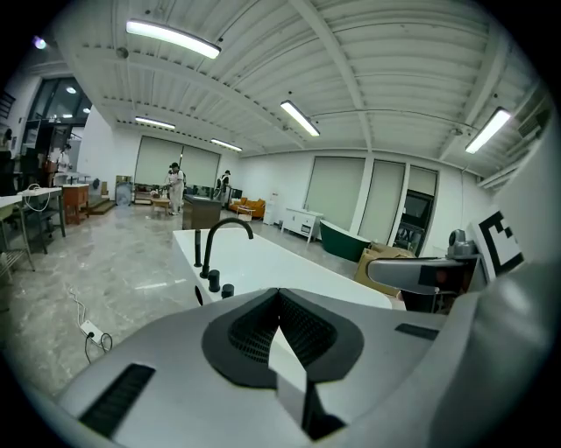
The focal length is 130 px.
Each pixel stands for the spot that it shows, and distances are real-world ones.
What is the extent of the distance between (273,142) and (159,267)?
4560 mm

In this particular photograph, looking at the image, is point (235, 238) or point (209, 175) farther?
point (209, 175)

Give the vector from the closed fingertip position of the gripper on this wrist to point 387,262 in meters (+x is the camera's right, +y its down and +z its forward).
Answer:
(0.108, -0.016, 0.003)

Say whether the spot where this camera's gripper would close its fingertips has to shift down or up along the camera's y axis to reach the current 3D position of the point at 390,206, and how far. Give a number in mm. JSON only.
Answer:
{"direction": "up", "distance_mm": 519}

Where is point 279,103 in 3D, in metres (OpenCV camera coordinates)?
(0.048, -2.388, 2.017)

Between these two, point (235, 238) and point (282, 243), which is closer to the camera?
point (235, 238)

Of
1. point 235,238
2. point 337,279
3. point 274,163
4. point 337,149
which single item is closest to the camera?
point 337,279

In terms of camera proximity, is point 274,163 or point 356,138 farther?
point 274,163

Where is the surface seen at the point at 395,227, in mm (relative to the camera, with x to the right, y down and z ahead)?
(2789, 38, 2487)

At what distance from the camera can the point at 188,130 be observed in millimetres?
3399

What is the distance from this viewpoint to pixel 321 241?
367.4 cm

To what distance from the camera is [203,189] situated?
4.912 meters

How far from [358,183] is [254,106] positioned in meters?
3.014

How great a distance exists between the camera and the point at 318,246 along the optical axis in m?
3.266

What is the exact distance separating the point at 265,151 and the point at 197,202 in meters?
3.939

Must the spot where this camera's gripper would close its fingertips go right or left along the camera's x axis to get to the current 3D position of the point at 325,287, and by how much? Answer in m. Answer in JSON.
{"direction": "right", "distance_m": 0.308}

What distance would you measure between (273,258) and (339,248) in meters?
2.150

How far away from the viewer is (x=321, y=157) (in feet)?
11.808

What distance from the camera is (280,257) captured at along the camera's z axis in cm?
104.6

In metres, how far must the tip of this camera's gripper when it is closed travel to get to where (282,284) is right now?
0.980

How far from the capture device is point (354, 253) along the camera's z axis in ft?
8.374

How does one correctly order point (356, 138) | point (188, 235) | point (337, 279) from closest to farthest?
point (337, 279) < point (188, 235) < point (356, 138)

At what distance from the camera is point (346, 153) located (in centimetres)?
308.6

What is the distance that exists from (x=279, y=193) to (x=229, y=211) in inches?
84.46

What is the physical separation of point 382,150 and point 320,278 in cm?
344.4

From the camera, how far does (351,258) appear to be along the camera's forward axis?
260.7 centimetres

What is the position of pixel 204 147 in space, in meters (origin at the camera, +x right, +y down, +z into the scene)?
(-2.769, -3.048, 4.276)
